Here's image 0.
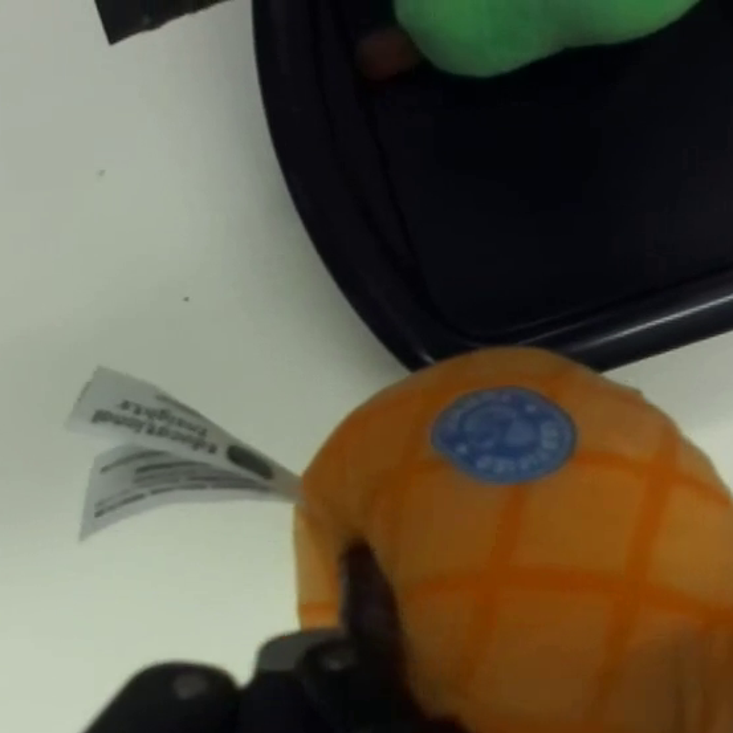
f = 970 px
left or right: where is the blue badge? right
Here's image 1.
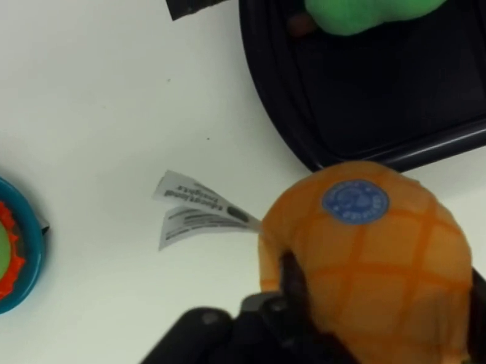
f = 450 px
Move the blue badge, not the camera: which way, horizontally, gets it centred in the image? left
